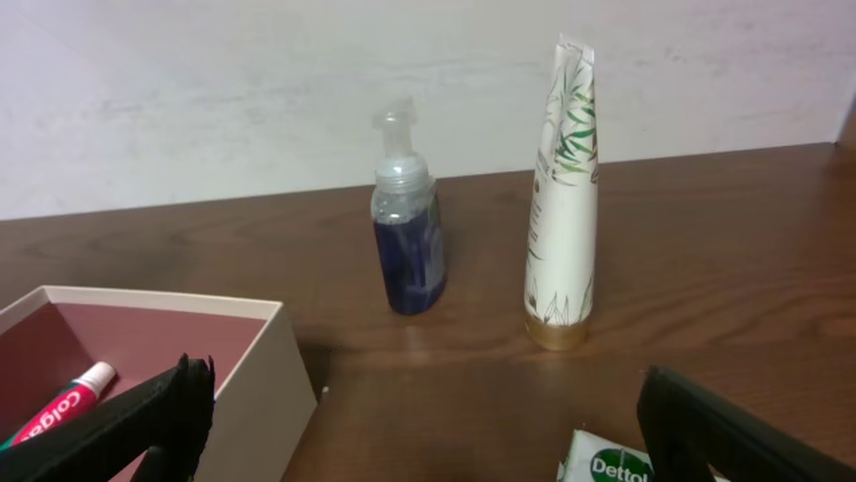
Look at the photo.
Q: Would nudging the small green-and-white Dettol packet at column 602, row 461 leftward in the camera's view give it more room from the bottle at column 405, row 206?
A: no
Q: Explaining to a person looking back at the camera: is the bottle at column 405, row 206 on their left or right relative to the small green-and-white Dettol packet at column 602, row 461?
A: right
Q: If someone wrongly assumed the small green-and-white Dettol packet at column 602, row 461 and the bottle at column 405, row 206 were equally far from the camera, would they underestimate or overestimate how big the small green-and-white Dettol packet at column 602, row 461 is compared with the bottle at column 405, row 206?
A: overestimate
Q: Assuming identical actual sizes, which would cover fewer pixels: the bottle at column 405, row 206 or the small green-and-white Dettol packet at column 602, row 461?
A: the bottle
